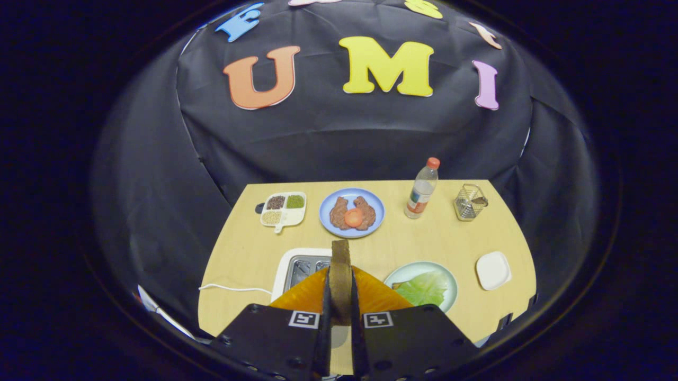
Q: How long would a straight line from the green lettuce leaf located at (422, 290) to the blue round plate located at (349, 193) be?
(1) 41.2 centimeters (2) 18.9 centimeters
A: 1
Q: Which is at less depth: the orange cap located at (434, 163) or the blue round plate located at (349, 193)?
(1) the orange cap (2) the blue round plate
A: 1
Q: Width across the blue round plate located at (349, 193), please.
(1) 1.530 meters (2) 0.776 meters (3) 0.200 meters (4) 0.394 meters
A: 3
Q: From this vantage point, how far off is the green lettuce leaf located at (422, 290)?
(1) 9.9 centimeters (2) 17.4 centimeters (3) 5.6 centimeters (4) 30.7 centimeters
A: 4
